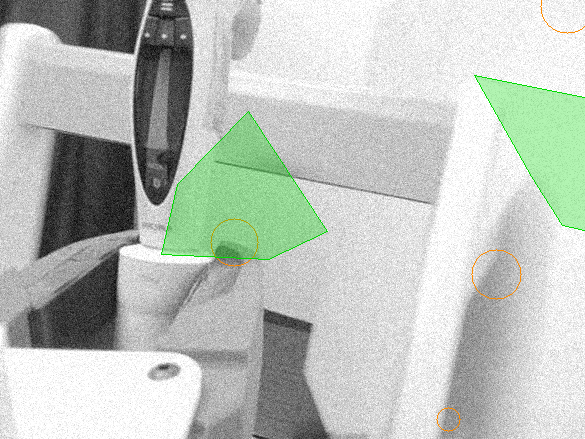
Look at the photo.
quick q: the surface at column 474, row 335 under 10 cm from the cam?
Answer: no
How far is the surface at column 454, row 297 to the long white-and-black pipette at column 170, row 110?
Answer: 15.2 cm
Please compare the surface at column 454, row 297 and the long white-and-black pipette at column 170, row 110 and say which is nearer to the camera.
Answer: the long white-and-black pipette at column 170, row 110
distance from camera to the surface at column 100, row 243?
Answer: 12.7 cm
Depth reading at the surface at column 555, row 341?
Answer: 20.7 cm
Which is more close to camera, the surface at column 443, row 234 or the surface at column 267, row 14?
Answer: the surface at column 443, row 234
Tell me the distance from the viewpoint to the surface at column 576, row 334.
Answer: 19.7 cm
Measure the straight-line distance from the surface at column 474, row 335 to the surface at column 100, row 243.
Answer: 22.4 cm
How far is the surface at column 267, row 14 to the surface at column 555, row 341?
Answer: 100.3 cm
